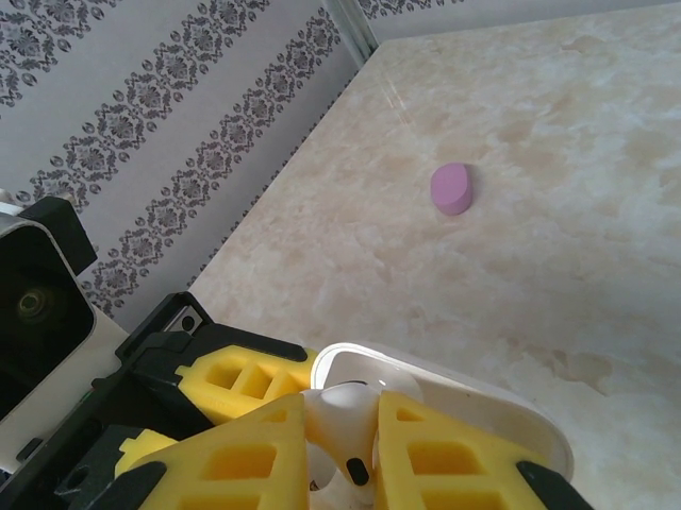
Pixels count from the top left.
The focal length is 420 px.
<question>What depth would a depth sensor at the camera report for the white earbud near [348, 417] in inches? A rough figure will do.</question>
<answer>Around 3 inches.</answer>
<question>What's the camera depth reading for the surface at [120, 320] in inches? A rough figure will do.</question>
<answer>Around 26 inches.</answer>
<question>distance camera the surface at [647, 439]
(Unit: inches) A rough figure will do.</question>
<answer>Around 10 inches.</answer>
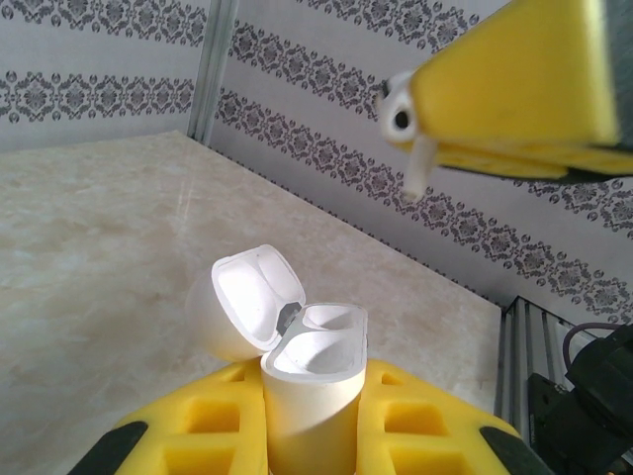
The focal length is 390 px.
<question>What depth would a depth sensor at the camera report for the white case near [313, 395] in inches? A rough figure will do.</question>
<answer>Around 3 inches.</answer>
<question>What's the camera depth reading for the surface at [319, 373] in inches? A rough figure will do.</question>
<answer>Around 3 inches.</answer>
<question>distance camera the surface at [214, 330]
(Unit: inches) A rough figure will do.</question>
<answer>Around 3 inches.</answer>
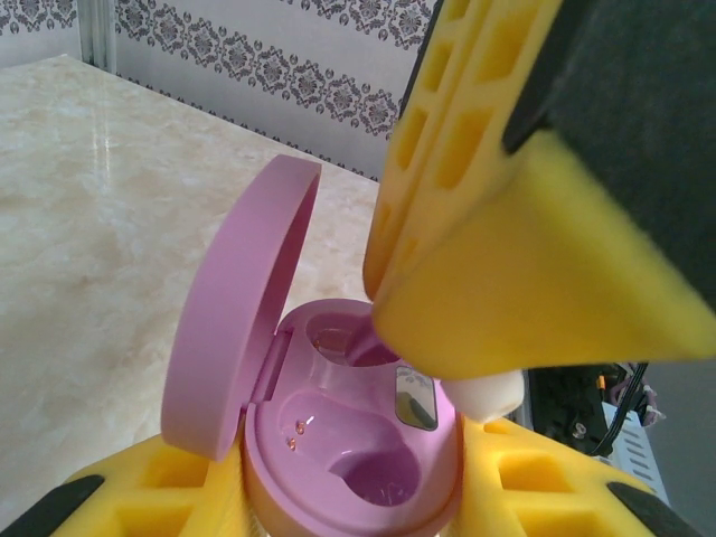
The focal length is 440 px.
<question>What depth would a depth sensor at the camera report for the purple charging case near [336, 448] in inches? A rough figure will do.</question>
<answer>Around 3 inches.</answer>
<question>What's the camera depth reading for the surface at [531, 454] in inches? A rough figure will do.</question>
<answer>Around 3 inches.</answer>
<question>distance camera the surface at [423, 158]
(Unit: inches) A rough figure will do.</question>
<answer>Around 3 inches.</answer>
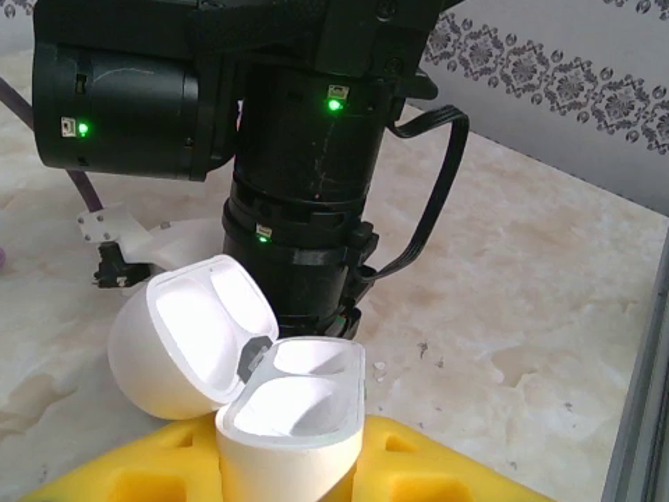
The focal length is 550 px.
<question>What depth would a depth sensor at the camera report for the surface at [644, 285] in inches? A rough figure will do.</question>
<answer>Around 20 inches.</answer>
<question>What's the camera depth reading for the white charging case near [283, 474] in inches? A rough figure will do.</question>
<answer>Around 3 inches.</answer>
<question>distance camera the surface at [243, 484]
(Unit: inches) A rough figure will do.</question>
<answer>Around 3 inches.</answer>
